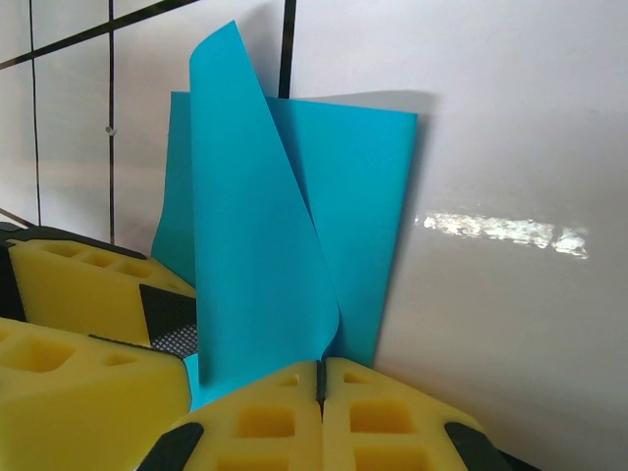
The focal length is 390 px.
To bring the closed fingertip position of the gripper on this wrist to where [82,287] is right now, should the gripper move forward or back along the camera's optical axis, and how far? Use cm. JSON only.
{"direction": "forward", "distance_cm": 2.3}

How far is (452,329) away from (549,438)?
0.077 ft

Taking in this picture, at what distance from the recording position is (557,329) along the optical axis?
0.064 m

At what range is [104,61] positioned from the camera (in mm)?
160

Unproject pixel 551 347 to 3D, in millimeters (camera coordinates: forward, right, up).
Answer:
(65, 40, -18)

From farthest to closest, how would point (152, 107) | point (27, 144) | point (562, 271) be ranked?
point (27, 144)
point (152, 107)
point (562, 271)

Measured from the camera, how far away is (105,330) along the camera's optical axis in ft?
0.390

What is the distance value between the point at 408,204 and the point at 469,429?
0.137 ft

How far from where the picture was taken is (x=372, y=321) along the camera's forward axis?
8.6 centimetres

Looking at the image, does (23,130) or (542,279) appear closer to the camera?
(542,279)

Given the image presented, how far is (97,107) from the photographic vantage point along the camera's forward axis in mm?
168

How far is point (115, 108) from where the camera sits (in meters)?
0.158

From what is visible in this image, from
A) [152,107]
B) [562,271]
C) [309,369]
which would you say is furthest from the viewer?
[152,107]

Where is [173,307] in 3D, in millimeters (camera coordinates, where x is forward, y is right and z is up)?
(118, -43, -21)

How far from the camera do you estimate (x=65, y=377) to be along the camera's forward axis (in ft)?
0.234

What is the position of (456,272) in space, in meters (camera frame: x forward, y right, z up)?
(0.074, 0.027, -0.006)

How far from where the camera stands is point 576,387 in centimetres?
6.3

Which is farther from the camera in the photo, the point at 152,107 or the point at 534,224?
the point at 152,107

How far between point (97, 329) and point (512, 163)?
0.121m

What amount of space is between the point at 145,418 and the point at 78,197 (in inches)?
5.80

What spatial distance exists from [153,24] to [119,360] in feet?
0.375

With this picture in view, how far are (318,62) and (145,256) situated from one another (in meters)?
0.093

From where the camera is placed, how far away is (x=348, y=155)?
0.084 m

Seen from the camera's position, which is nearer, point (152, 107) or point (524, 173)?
point (524, 173)

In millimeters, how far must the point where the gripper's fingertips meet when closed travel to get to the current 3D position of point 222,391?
31

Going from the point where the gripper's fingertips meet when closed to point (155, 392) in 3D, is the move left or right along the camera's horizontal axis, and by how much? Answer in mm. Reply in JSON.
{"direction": "left", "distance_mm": 36}

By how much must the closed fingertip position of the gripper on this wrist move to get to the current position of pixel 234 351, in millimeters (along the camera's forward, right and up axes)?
(10, -23, 5)
